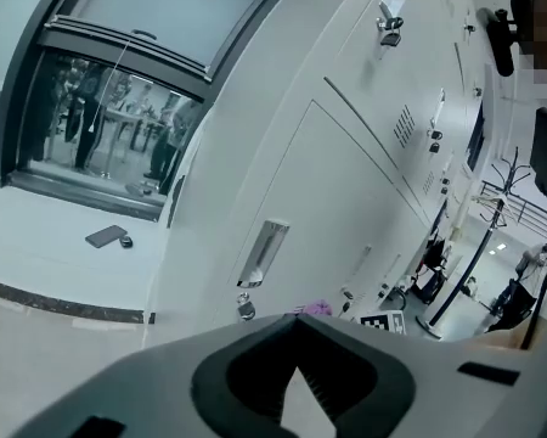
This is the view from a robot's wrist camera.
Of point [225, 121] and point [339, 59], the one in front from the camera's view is point [339, 59].
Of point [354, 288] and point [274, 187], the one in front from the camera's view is point [274, 187].
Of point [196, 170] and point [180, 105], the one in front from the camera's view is point [196, 170].
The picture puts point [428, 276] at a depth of 67.7 inches.
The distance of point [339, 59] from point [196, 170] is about 14.8 inches.
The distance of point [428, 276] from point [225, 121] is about 101.1 inches.
